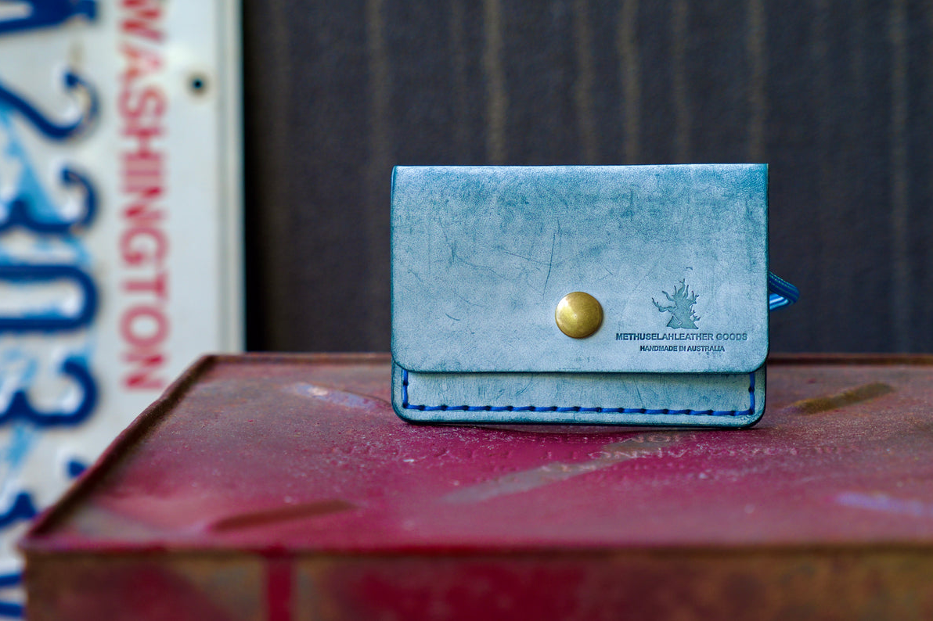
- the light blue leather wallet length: 11.2cm
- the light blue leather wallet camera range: 29.4cm
